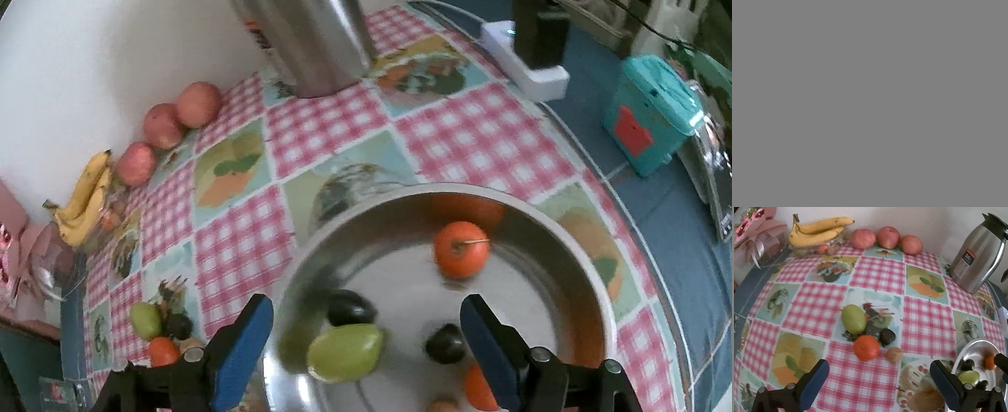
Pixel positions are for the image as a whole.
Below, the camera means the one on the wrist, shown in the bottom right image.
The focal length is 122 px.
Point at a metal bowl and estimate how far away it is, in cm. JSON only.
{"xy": [975, 345], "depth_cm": 19.3}
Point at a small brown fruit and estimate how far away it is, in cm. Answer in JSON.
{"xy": [894, 354], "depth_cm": 17.7}
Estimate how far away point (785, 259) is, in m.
0.293
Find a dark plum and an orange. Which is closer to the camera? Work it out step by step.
Dark plum: at (887, 336), depth: about 19.1 cm
Orange: at (866, 347), depth: about 16.7 cm
Depths: 16.7 < 19.1
Closer: orange
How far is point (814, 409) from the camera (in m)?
0.142
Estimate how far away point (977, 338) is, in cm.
18.9
